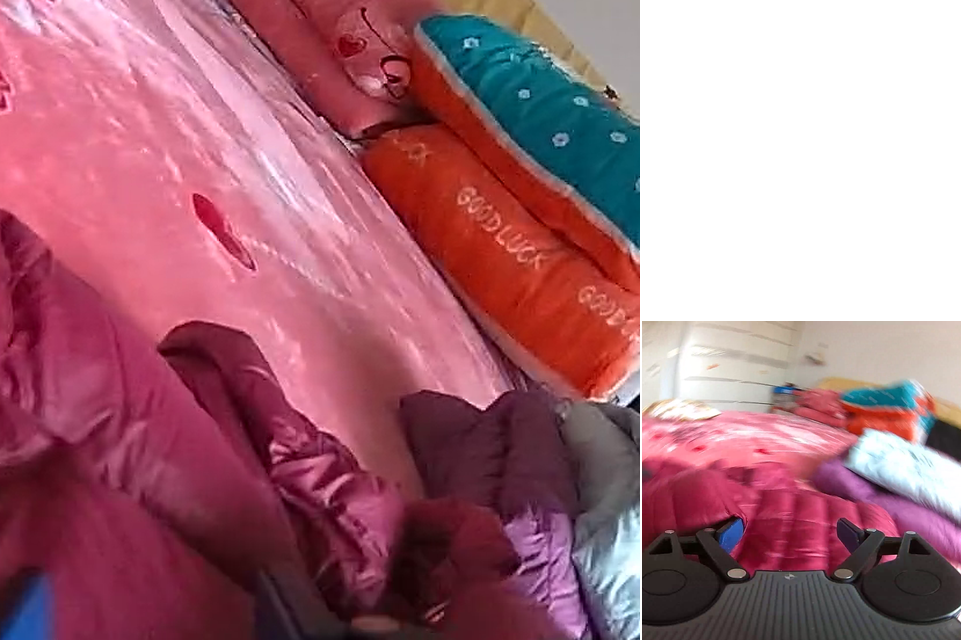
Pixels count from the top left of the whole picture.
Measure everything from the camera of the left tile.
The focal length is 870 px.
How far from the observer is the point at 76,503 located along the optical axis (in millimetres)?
168

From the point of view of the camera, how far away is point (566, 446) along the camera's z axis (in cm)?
56.5

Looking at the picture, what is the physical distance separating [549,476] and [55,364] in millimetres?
373

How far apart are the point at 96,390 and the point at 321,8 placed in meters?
1.410

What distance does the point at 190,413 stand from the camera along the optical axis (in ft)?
0.754

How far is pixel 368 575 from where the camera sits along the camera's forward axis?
0.909 ft

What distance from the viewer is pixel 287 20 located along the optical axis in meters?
1.508

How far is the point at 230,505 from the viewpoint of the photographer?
0.738ft

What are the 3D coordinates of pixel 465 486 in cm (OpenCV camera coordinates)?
(8.9, 9.7, 50.7)

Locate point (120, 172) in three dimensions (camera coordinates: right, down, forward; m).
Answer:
(-0.096, -0.073, 0.411)

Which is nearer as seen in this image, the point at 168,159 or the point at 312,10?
the point at 168,159

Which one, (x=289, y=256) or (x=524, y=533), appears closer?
(x=524, y=533)

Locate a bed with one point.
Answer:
[167, 116]

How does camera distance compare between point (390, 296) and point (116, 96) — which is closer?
point (116, 96)

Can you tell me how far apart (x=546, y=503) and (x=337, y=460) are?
207 millimetres

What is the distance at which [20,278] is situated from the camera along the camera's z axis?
194 mm

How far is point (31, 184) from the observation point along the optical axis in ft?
1.035

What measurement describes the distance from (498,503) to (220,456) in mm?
264
